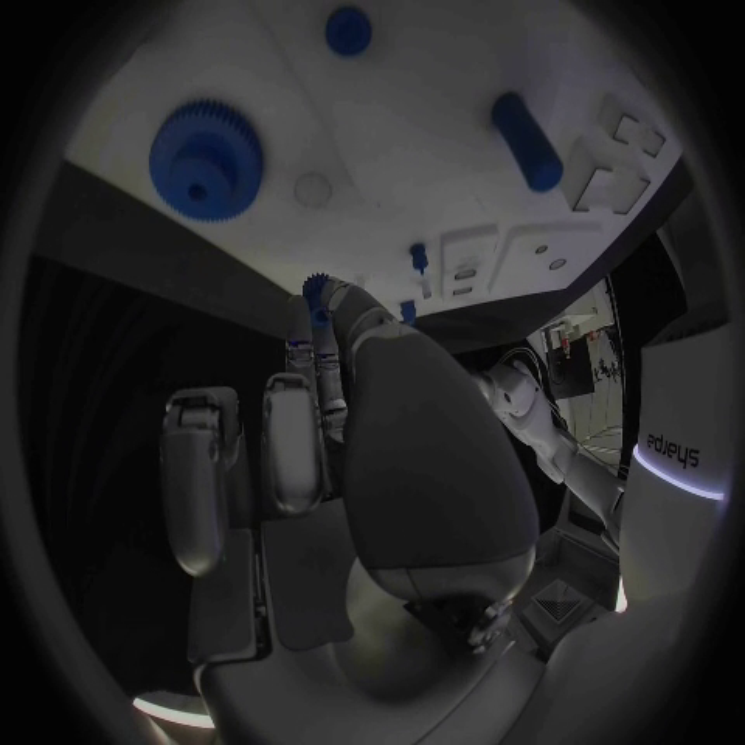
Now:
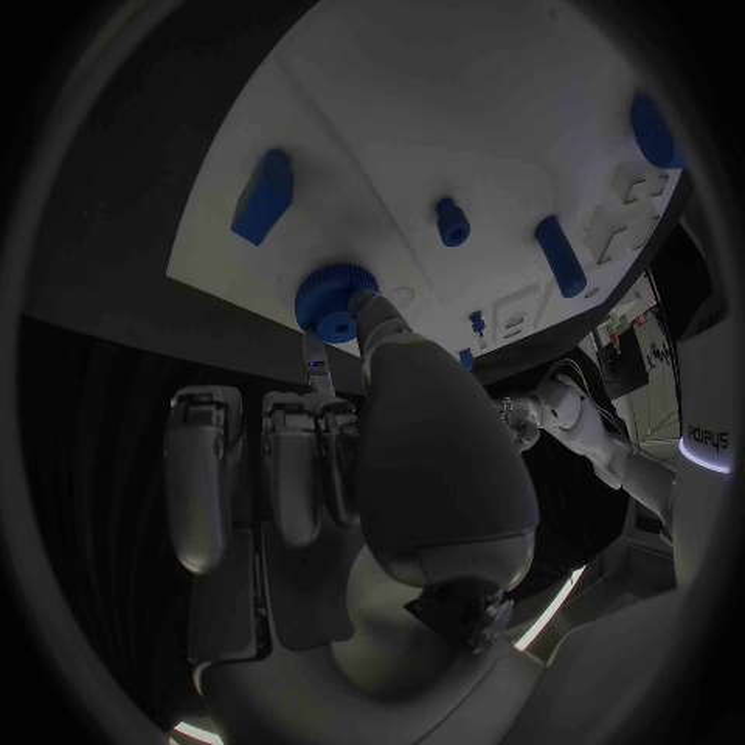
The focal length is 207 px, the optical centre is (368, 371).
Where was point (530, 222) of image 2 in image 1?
[485, 95]
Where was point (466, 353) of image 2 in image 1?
[408, 305]
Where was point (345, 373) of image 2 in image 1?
[265, 306]
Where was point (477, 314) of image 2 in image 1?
[419, 247]
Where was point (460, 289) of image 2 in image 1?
[388, 183]
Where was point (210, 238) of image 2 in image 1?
out of view
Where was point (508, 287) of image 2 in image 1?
[459, 217]
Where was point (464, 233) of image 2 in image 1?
[366, 40]
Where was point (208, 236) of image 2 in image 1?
out of view
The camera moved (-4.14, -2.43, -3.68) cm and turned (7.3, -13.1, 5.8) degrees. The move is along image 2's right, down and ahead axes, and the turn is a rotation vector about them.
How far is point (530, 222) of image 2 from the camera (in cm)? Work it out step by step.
In image 1: (485, 95)
Lens distortion: too large to triangulate
Depth by eye ≈ 8.6 cm
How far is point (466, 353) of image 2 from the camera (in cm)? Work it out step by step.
In image 1: (408, 305)
Lens distortion: too large to triangulate
Depth by eye ≈ 29.3 cm
